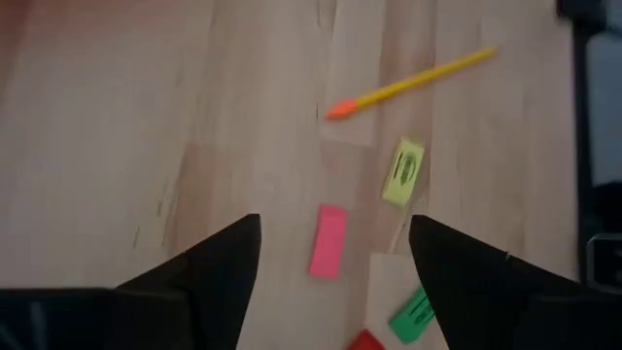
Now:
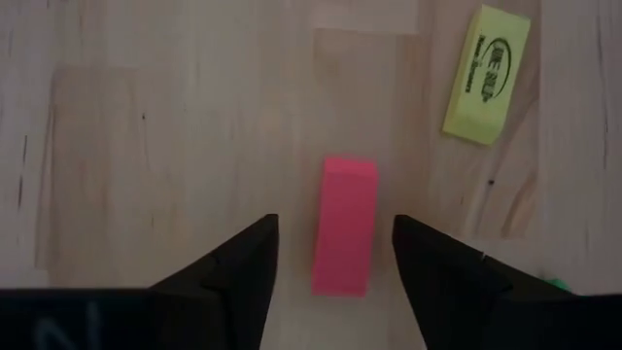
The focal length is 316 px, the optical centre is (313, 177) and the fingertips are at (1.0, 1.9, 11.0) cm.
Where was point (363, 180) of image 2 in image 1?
[341, 219]
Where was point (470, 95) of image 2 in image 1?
[395, 180]
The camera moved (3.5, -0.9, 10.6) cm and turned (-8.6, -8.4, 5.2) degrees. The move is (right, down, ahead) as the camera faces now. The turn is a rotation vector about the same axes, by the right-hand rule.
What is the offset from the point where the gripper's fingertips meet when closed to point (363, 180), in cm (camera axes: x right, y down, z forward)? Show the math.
Same point in image 1: (341, 219)
Lens distortion: small
With the camera's turn undone = (341, 219) rotated by (8.6, 8.4, -5.2) degrees = (390, 167)
Shift in x = 390 - 363 = 27 px
Pixels from centre = 390 - 313 = 77 px
Depth = (focal length · move right - pixels from centre · move ahead) / shift = (316 · 3.5 - 77 · 10.6) / 27 = (1106 - 816.2) / 27 = 289.8 / 27 = 10.7 cm
Right of the camera = (x - centre x) · depth / focal length = (363 - 313) · 10.7 / 316 = 1.7 cm
Down from the camera = (y - centre y) · depth / focal length = (180 - 177) · 10.7 / 316 = 0.1 cm
From the fingertips = (right, down, depth) - fingertips = (1.7, 0.1, 10.7) - (1.0, 1.9, 11.0) = (0.7, -1.8, -0.3) cm
If I closed now, would that point be between the fingertips? maybe
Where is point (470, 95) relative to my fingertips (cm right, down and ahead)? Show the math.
Same point in image 1: (395, 180)
Lens distortion: small
With the camera's turn undone = (395, 180) rotated by (8.6, 8.4, -5.2) degrees = (446, 121)
Shift in y = 121 - 95 = 26 px
Pixels from centre = 121 - 177 = -56 px
Depth = (focal length · move down - pixels from centre · move ahead) / shift = (316 · (-0.9) - (-56) · 10.6) / 26 = (-284.4 - (-593.6)) / 26 = 309.2 / 26 = 11.9 cm
Right of the camera = (x - centre x) · depth / focal length = (470 - 313) · 11.9 / 316 = 5.9 cm
Down from the camera = (y - centre y) · depth / focal length = (95 - 177) · 11.9 / 316 = -3.1 cm
From the fingertips = (right, down, depth) - fingertips = (5.9, -3.1, 11.9) - (1.0, 1.9, 11.0) = (4.9, -5.0, 0.9) cm
If I closed now, would that point be between the fingertips? no
